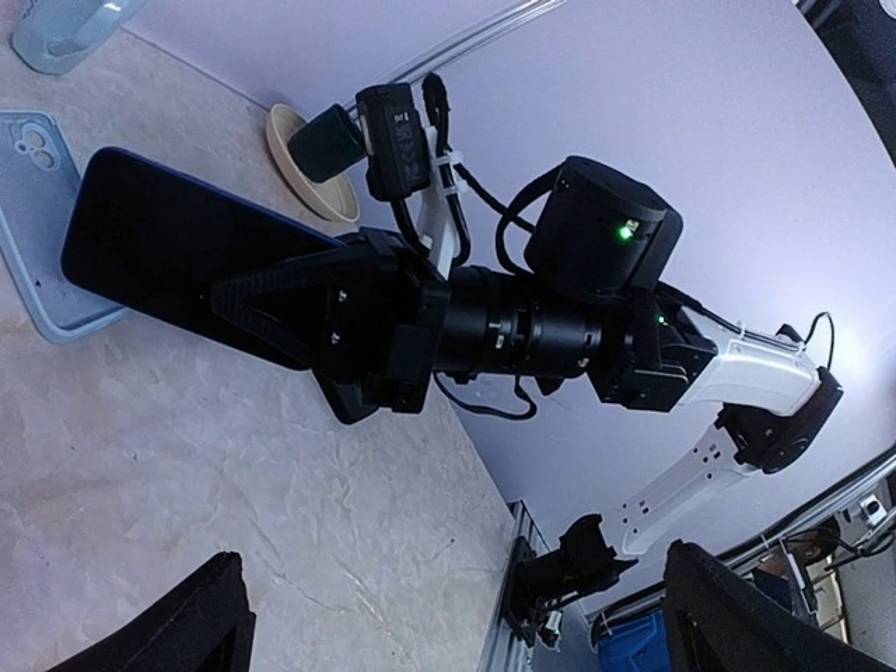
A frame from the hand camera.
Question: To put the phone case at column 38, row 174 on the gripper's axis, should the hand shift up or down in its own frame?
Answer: Go up.

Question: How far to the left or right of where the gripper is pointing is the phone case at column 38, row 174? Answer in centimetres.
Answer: About 24.6 cm left.

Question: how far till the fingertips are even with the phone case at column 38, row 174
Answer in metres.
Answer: I'd say 0.172 m.

